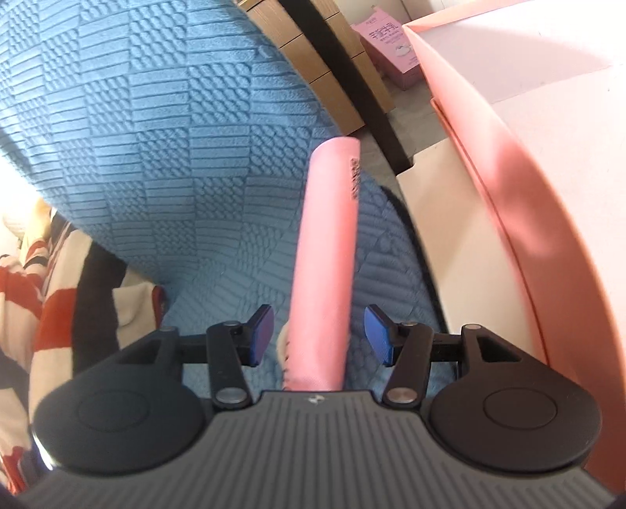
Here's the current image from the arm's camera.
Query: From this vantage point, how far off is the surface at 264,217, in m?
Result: Roughly 0.328 m from the viewpoint.
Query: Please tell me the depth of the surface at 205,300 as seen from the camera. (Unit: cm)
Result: Looks like 35.3 cm.
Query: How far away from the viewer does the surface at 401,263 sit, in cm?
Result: Approximately 22.2 cm.
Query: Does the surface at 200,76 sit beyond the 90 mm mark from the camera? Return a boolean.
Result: true
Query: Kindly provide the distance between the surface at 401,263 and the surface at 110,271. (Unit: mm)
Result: Somewhere around 393 mm.
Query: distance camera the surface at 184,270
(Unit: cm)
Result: It's roughly 38.7 cm from the lens.
